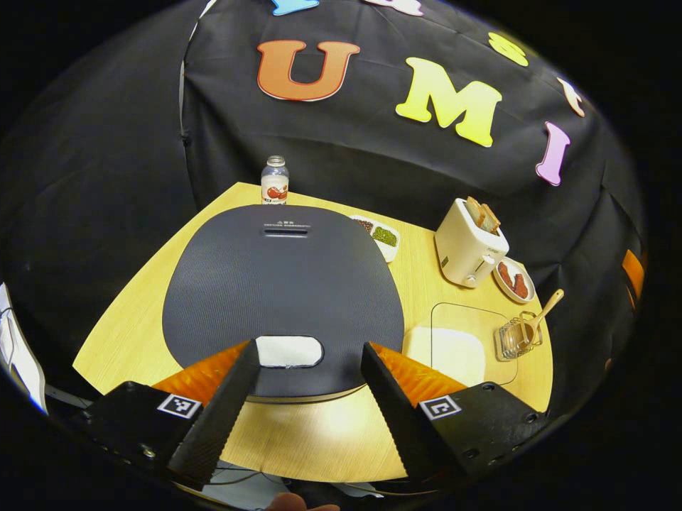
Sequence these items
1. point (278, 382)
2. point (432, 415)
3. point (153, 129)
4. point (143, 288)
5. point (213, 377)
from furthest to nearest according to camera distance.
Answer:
point (153, 129)
point (143, 288)
point (278, 382)
point (213, 377)
point (432, 415)

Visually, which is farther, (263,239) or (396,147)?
(396,147)

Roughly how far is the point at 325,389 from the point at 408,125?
710 millimetres

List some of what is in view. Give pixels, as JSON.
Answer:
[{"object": "wooden spoon", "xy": [545, 312]}, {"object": "chopstick holder", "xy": [516, 339]}]

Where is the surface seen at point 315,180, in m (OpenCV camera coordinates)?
(-0.078, -0.269, 0.677)

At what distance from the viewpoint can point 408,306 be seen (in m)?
0.415

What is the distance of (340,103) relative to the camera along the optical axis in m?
0.517

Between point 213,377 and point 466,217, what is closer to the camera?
point 213,377

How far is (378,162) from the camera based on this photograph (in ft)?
2.047

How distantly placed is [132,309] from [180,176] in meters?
0.610

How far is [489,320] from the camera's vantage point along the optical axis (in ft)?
1.121

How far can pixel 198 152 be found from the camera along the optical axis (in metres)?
0.612

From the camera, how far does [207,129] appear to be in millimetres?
558

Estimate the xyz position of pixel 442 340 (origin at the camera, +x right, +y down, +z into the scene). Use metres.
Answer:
(0.181, 0.165, 0.341)

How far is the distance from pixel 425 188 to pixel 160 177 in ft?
2.884

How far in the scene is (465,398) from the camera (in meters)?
0.065

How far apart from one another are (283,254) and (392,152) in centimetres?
56.1

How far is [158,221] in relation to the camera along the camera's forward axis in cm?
61.3
